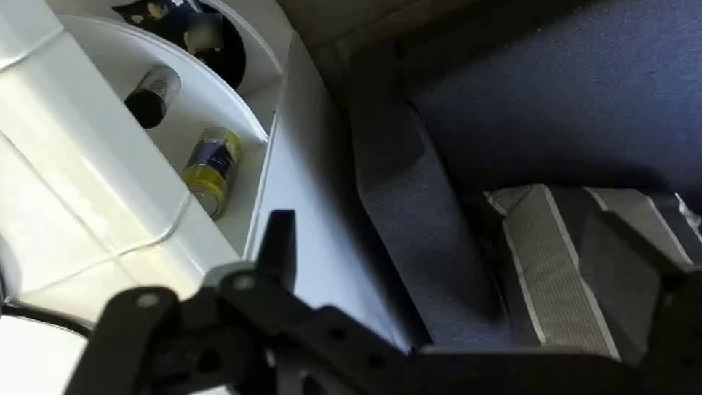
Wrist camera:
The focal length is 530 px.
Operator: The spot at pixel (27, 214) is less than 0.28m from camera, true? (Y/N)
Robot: N.
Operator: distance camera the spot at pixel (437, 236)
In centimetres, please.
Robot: 82.5cm.
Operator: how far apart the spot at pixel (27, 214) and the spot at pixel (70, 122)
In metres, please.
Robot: 0.091m.
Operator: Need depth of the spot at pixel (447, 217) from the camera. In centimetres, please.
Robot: 81.0cm.
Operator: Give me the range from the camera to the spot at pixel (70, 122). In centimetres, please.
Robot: 35.2cm.
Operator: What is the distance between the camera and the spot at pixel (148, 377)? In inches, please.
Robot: 3.5in.
